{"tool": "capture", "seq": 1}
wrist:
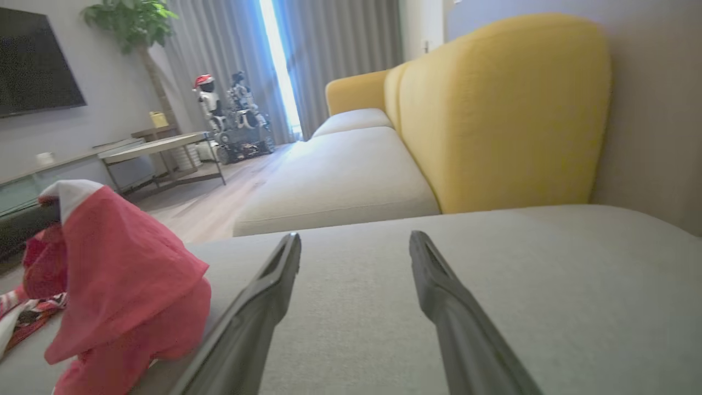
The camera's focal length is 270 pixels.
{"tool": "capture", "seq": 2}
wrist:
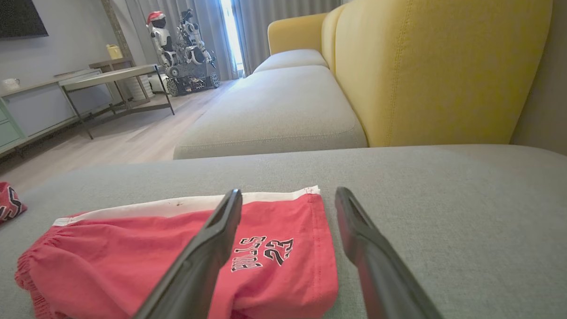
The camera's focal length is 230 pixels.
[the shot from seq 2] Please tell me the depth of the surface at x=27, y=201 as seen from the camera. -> 417 mm
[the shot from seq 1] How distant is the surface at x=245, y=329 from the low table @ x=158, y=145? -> 2498 mm
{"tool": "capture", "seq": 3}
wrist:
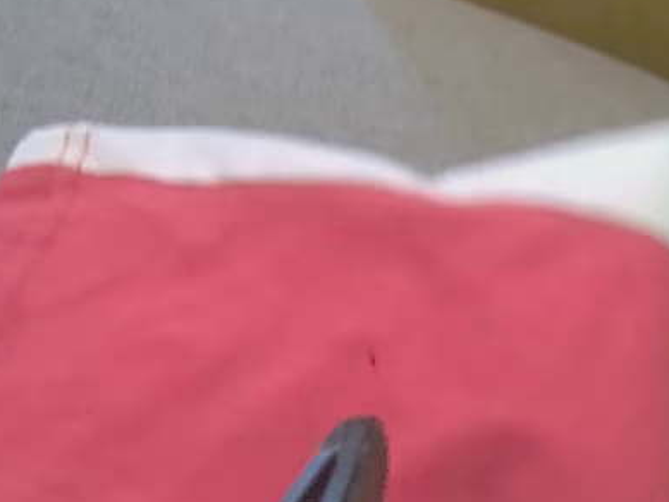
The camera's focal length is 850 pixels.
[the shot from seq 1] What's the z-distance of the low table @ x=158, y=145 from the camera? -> 2021 mm
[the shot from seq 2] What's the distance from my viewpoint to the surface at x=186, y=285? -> 61 mm
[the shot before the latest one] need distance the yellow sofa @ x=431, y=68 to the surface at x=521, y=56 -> 168 mm
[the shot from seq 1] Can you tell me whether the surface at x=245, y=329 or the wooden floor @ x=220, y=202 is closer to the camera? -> the surface at x=245, y=329
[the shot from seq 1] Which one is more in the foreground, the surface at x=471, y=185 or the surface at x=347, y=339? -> the surface at x=347, y=339
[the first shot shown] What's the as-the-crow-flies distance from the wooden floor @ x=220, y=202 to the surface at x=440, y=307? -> 2140 mm
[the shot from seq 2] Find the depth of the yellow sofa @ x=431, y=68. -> 466 mm
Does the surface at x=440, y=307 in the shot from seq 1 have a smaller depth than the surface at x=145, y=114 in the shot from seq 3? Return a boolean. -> true
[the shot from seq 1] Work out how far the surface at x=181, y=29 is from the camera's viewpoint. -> 3286 mm
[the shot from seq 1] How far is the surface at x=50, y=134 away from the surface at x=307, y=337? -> 3099 mm
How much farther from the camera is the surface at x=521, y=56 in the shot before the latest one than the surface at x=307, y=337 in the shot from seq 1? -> 153 mm
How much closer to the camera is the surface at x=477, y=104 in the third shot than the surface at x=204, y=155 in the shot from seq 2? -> 304 mm
